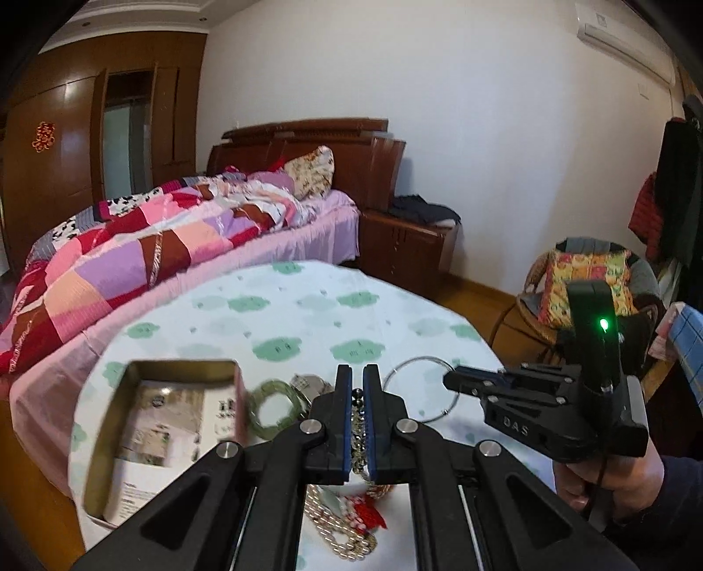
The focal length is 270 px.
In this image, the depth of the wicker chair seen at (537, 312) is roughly 0.86 m.
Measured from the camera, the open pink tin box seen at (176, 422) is 0.23 m away.
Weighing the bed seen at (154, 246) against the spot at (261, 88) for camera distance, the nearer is the bed seen at (154, 246).
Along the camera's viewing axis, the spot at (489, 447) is 0.06 m out.
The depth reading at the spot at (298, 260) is 1.21 m.
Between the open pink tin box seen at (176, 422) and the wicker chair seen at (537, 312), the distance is 1.09 m.
